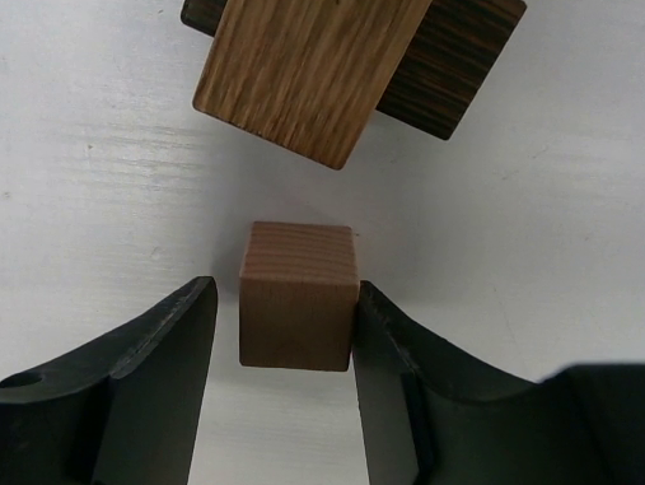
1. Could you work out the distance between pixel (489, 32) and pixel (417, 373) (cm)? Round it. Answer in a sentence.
I'd say 7 centimetres.
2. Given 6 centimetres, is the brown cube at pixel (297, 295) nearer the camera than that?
No
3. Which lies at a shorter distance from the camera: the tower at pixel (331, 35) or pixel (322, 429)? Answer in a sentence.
The tower at pixel (331, 35) is closer.
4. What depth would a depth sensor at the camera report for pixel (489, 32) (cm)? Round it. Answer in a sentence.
Pixel (489, 32) sits about 10 centimetres away.
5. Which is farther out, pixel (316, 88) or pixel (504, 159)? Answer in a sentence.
Pixel (504, 159) is the farther one.
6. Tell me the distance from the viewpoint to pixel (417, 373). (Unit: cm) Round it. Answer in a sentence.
The depth is 8 centimetres.
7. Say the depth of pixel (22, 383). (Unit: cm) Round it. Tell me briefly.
About 7 centimetres.
